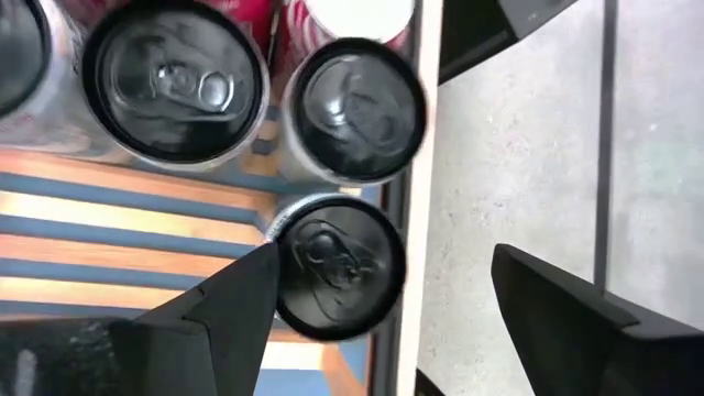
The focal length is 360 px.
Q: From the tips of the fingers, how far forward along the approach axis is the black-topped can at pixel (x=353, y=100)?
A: about 3.9 centimeters
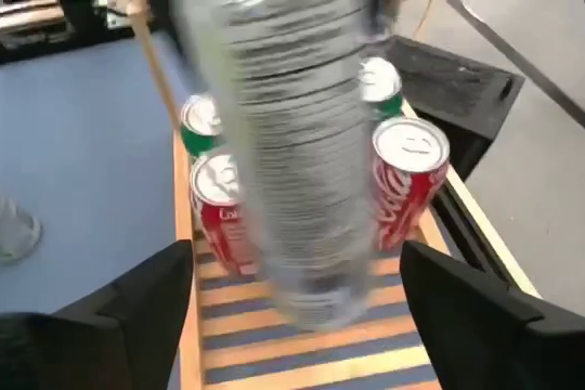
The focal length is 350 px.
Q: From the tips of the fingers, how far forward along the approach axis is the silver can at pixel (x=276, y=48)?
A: about 0.7 centimeters
